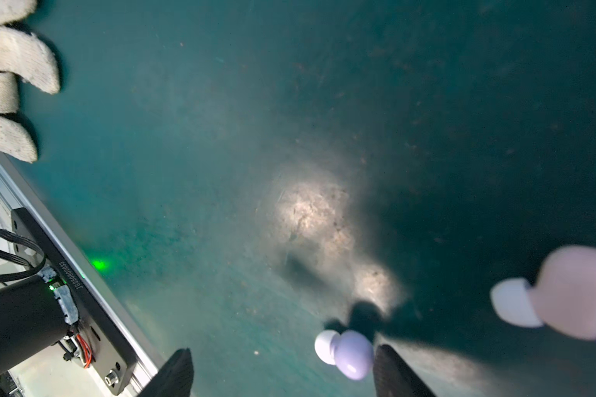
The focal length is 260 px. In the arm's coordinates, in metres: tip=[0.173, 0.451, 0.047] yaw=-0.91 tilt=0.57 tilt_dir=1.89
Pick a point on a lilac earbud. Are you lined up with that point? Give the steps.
Lilac earbud: pixel (346, 351)
Spot straight below the gripper: (307, 310)
Error right in the picture ≈ 0.021 m
Error up in the picture ≈ -0.005 m
Picture right, in the arm's axes = (cos(yaw), sin(yaw)) = (cos(-0.91), sin(-0.91)) = (0.614, -0.790)
Picture up, in the arm's axes = (-sin(yaw), cos(yaw)) = (0.790, 0.614)
Move = error right × picture right + error up × picture up = 0.021 × (0.614, -0.790) + (-0.005) × (0.790, 0.614) = (0.009, -0.020) m
New position = tip + move = (0.173, 0.451) + (0.009, -0.020) = (0.182, 0.431) m
Distance to move = √(0.009² + (-0.020)²) = 0.022 m
Lined up (within 0.02 m)? 0.022 ≥ 0.02, so no
